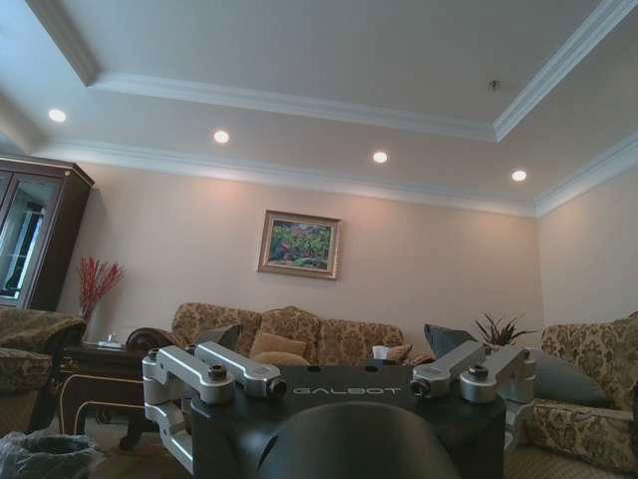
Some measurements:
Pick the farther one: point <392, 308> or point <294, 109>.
Point <392, 308>.

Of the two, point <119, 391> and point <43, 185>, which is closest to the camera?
Point <119, 391>.

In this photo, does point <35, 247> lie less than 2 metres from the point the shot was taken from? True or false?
False.

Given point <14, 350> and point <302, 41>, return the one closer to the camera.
Point <14, 350>.

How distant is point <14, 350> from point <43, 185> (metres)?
2.23 metres.

